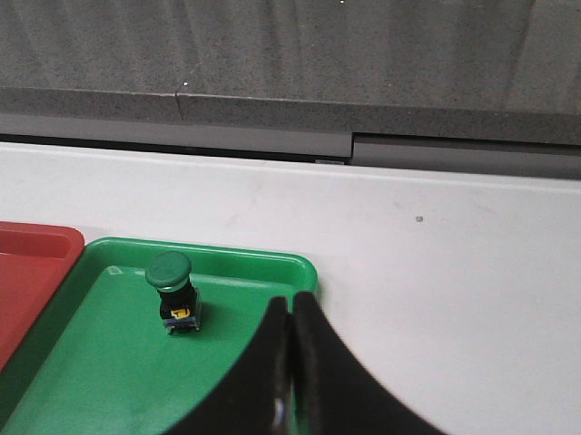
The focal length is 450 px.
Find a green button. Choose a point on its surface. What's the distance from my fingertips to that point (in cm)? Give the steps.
Where the fingertips would meet: at (299, 329), depth ≈ 11.7 cm
Green button: at (168, 269), depth ≈ 37.5 cm
Forward = object depth - fingertip depth = 37.5 - 11.7 = 25.8 cm
Right of the fingertips ≈ -10.3 cm
Down from the fingertips ≈ 2.1 cm
Straight-line distance = √(forward² + right² + down²) = √(25.8² + (-10.3)² + 2.1²) = 27.9 cm
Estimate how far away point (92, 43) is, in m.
0.70
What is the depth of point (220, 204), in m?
0.56
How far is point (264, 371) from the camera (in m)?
0.08
